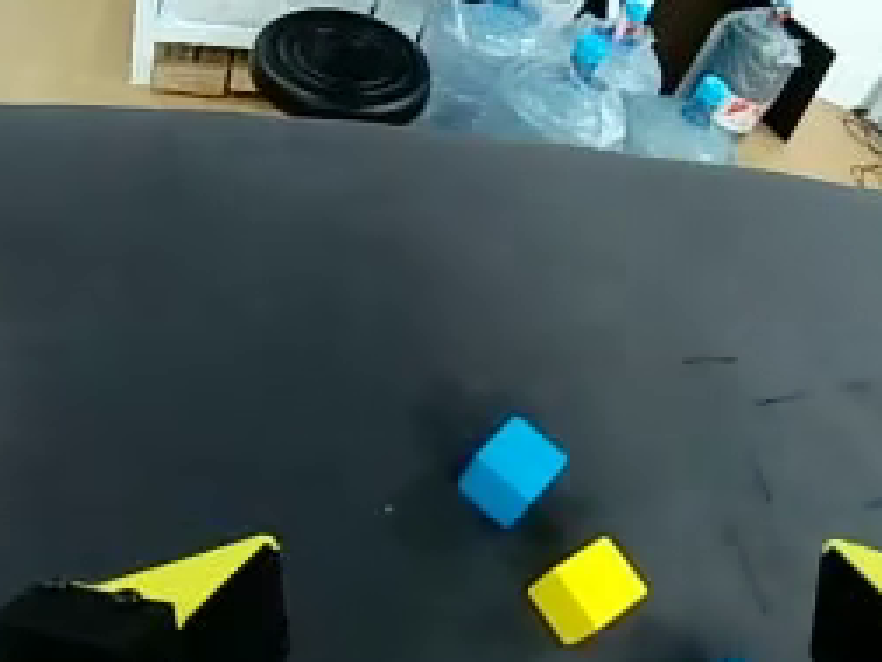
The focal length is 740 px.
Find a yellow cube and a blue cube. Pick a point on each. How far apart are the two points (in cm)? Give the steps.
Yellow cube: at (589, 590), depth ≈ 26.7 cm
Blue cube: at (519, 460), depth ≈ 29.3 cm
Difference in the image plane ≈ 5.4 cm
Depth difference = 29.3 − 26.7 = 2.6 cm
Total distance = √(difference in the image plane² + depth difference²) = √(5.4² + 2.6²) = 6.0 cm
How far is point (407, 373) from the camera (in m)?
0.335
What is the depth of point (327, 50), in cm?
113.8
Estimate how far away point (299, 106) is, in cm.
103.8
